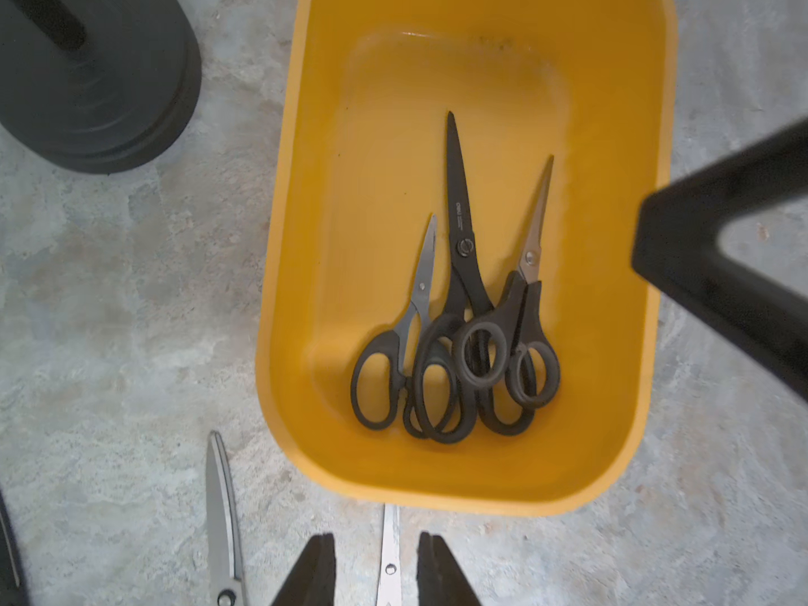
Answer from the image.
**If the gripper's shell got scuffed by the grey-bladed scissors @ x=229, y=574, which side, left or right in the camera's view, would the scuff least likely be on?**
right

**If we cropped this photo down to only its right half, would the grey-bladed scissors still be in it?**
no

